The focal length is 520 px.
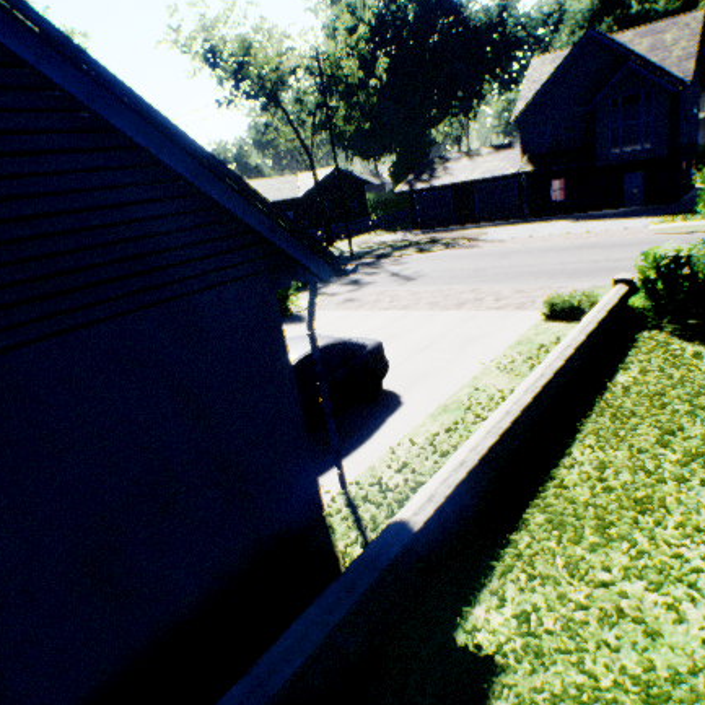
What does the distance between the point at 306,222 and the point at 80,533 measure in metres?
50.4

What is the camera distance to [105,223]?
4.89m

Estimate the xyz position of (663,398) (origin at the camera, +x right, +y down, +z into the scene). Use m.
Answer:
(5.42, 0.81, 8.87)

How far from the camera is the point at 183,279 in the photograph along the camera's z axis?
5.54m

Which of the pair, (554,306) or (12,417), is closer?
(12,417)

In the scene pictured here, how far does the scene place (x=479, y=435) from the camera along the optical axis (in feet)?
23.2

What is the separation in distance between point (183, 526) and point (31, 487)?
1.65m

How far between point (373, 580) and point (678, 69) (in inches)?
1550

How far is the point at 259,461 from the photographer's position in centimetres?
646

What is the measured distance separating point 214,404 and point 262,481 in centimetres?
128

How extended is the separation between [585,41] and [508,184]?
9846mm

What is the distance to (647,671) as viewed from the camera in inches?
167

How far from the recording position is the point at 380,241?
140 ft

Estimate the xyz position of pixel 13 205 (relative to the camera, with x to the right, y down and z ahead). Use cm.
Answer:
(-270, -116, 432)

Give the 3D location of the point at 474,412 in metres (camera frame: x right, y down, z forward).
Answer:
(2.31, 1.16, 9.70)

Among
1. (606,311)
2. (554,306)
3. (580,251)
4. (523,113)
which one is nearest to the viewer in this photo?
(606,311)

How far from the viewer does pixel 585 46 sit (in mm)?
34514

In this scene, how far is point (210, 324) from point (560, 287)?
1480 cm

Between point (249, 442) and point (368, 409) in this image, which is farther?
point (368, 409)

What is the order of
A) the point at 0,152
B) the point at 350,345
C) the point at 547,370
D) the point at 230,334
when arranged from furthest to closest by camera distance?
the point at 350,345, the point at 547,370, the point at 230,334, the point at 0,152

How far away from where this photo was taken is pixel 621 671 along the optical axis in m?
4.27

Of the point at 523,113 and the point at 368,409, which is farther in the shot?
the point at 523,113

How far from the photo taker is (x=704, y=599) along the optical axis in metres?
4.85
